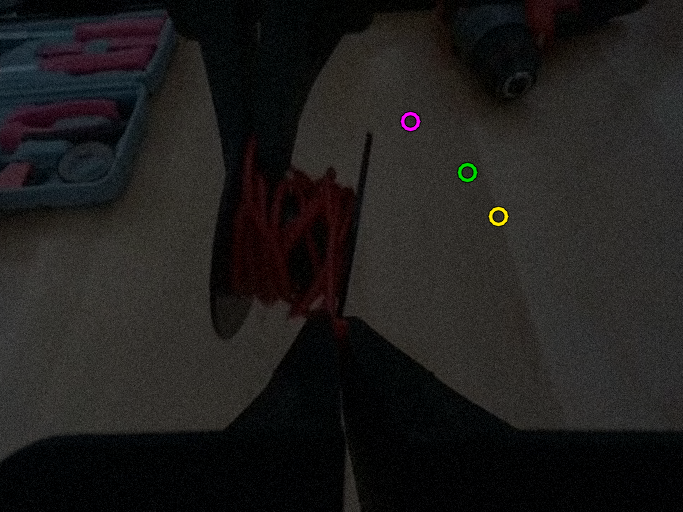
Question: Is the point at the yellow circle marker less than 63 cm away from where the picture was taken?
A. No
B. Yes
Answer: B. Yes

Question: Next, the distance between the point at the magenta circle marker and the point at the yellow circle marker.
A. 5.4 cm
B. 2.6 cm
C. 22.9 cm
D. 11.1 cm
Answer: D. 11.1 cm

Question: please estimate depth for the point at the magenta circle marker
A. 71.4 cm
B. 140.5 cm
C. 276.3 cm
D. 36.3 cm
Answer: D. 36.3 cm

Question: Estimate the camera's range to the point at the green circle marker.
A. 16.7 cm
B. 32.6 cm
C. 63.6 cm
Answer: B. 32.6 cm

